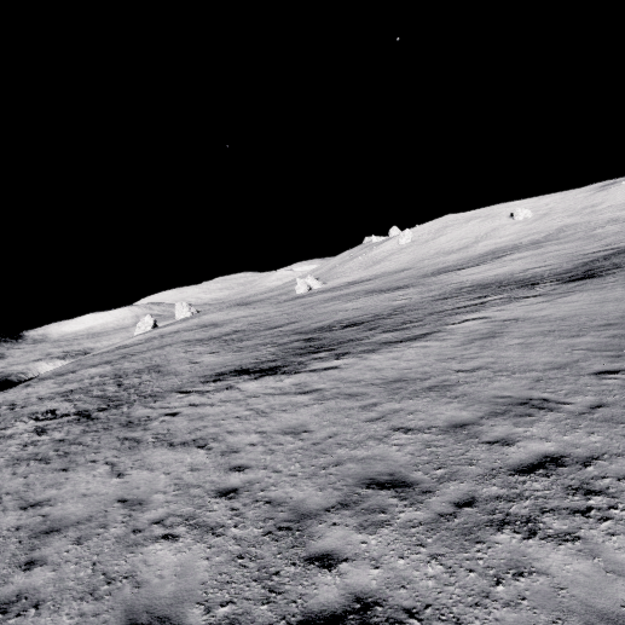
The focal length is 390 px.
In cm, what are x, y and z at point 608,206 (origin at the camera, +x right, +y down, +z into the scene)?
(4847, -1743, 6275)

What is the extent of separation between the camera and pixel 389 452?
327 inches

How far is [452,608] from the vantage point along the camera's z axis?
4.50 m

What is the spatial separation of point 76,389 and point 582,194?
89.4 meters

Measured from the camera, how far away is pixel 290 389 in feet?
48.9

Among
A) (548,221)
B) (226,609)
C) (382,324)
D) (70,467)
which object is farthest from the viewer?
(548,221)

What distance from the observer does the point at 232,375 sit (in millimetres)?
20243

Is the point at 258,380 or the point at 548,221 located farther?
the point at 548,221

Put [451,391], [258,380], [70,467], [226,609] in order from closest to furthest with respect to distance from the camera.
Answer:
1. [226,609]
2. [451,391]
3. [70,467]
4. [258,380]

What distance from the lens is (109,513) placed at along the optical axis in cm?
871

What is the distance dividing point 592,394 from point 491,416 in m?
2.23

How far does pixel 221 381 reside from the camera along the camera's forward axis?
19.4 meters

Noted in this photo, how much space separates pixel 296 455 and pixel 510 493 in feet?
15.4

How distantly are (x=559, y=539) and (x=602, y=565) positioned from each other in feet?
1.73

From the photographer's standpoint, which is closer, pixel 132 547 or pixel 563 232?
pixel 132 547

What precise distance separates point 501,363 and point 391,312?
16.6 metres

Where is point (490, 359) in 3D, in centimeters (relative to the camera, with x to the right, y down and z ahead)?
(576, 152, 1264)

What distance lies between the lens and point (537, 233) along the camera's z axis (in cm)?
6016

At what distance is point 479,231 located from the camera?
75082mm

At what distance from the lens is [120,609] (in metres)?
5.75

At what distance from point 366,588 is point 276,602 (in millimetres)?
1201

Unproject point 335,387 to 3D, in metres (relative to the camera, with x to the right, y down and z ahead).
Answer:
(0.81, 2.64, 13.80)

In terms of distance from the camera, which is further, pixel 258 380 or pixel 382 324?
pixel 382 324
